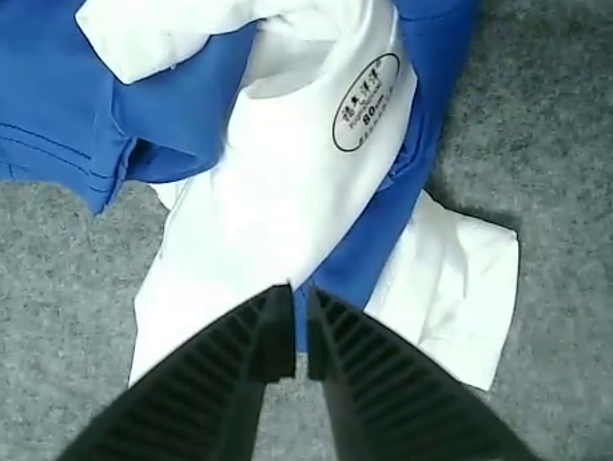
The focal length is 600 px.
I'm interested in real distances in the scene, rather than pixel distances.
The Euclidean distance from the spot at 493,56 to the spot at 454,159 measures 4.3 centimeters.
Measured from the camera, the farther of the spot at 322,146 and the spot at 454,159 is the spot at 454,159.
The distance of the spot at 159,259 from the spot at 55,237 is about 9.1 centimeters.
